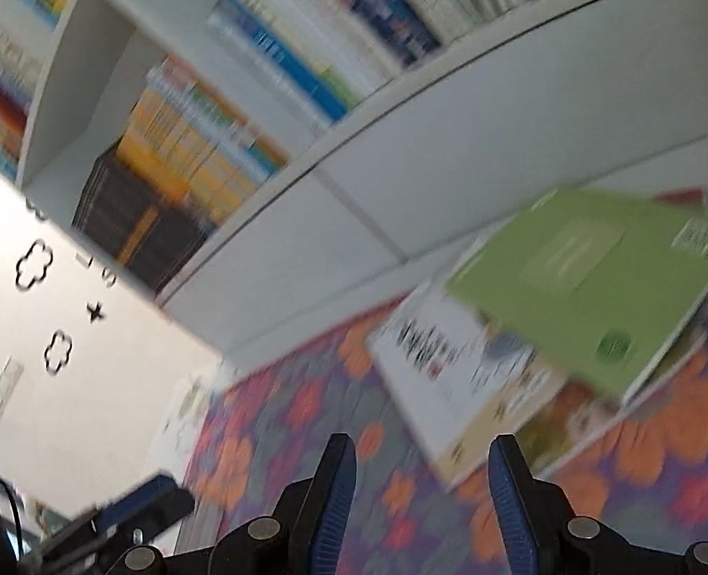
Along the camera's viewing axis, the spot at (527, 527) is 6.7 centimeters out.
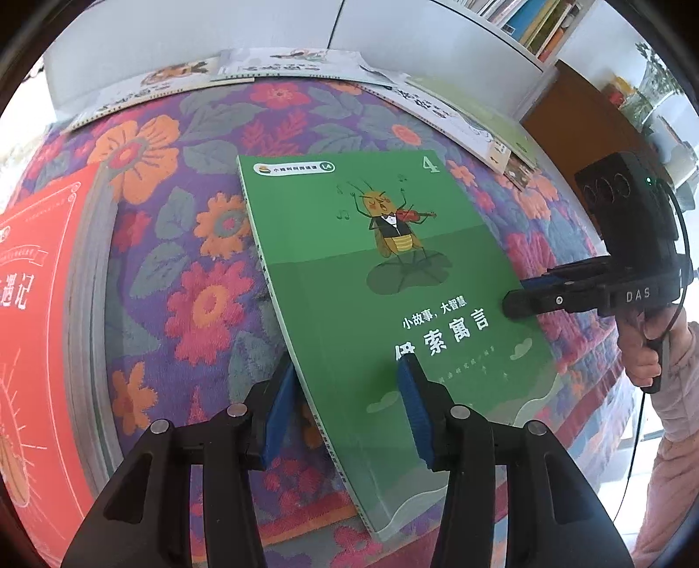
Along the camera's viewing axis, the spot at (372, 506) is 9.3 centimeters out.
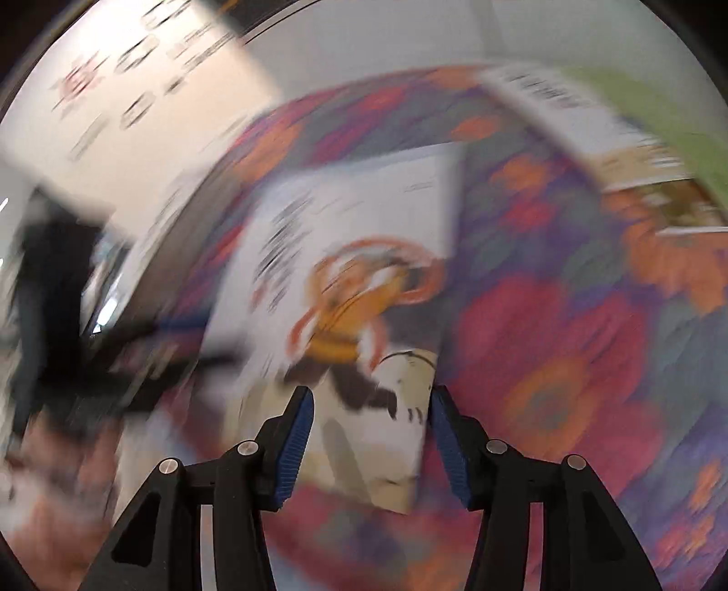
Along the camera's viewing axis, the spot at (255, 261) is 20.9 centimeters out.
